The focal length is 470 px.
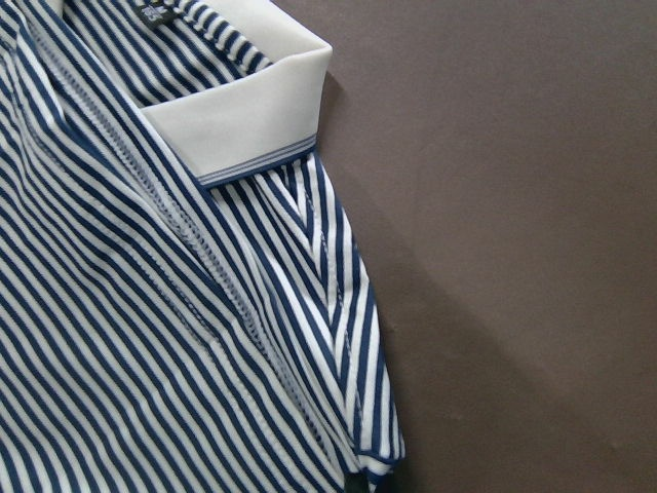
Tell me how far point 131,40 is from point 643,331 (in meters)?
0.24

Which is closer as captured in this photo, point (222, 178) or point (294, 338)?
point (294, 338)

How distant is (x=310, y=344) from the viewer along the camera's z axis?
17.0 cm

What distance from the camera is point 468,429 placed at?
181mm

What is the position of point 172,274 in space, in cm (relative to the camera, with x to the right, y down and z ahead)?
(-6.4, 1.2, 19.4)

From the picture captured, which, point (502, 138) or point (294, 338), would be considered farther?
point (502, 138)

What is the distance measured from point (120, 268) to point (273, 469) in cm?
10.1

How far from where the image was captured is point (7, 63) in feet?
0.70

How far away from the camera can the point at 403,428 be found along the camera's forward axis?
0.601ft

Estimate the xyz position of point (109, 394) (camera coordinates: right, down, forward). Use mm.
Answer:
(-88, 60, 190)

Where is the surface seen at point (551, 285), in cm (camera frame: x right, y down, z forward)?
(8.6, 1.6, 18.4)

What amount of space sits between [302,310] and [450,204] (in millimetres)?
73

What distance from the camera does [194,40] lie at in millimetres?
207

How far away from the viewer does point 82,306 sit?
196mm

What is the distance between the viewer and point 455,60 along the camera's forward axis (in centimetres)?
19.9

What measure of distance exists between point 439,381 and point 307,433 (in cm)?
5.5

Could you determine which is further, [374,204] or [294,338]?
[374,204]

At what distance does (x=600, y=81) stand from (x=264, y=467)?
0.20 m

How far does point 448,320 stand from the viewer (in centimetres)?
18.7

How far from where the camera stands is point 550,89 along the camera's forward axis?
19.4 cm

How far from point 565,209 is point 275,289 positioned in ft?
0.39
